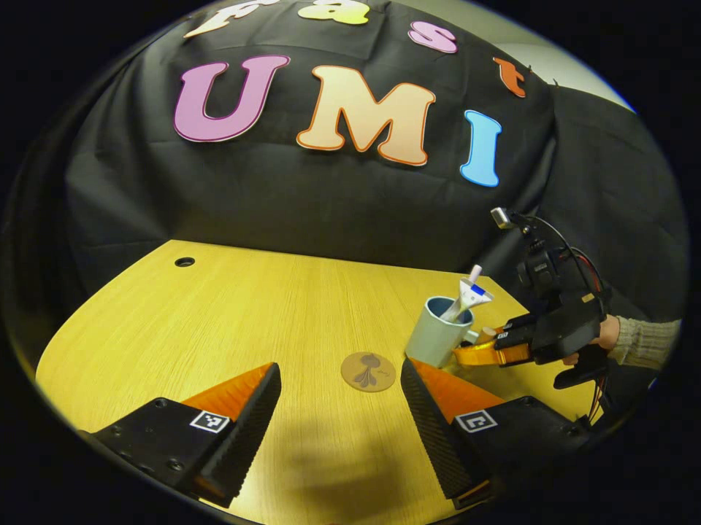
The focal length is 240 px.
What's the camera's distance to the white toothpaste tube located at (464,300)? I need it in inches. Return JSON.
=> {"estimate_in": 10.4}
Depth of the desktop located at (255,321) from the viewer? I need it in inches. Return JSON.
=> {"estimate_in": 13.9}
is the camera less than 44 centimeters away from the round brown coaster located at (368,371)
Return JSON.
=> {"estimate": true}
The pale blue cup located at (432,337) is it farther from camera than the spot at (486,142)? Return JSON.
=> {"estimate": false}
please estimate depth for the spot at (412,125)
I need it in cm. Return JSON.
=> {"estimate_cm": 51.0}
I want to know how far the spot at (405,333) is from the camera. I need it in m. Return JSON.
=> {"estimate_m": 0.395}
